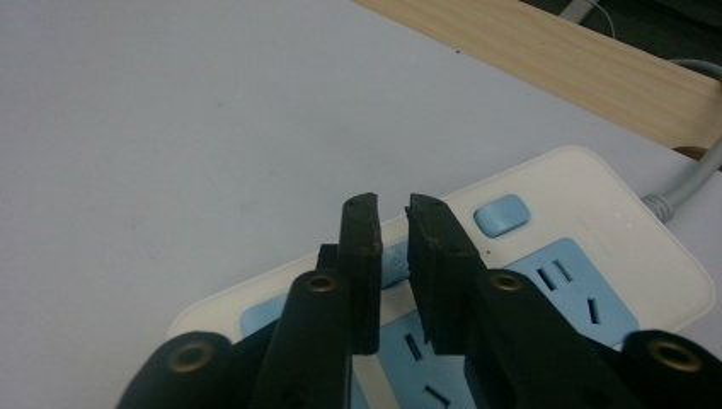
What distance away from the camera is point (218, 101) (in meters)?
0.195

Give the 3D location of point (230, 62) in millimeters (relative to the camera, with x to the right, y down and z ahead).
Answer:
(-74, -81, 210)

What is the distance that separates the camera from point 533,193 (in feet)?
0.437

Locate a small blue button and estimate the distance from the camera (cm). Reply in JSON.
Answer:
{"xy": [394, 261], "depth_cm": 11.8}

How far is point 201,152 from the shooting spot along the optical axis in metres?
0.179

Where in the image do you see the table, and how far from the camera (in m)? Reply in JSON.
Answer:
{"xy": [169, 128], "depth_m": 0.187}

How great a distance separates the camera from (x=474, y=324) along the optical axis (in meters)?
0.068

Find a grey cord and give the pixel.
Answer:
(685, 193)

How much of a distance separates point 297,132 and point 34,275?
4.93 inches

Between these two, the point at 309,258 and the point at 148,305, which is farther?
the point at 148,305

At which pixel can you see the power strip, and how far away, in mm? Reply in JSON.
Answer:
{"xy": [588, 222], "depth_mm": 128}

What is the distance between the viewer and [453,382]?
10.4 centimetres

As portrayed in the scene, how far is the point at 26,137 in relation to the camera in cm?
18.4

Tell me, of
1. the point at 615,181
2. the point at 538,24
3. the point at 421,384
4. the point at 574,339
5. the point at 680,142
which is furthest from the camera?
the point at 538,24

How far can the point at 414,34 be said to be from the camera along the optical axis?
0.220 metres

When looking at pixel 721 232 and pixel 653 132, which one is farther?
pixel 653 132

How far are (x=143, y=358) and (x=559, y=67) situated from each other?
0.883 feet

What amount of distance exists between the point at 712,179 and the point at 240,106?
22.8 cm

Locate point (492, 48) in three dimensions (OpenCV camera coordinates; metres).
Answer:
(0.087, -0.101, 0.241)

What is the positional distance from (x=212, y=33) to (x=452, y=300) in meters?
0.220

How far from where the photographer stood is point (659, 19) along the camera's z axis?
1.110 m
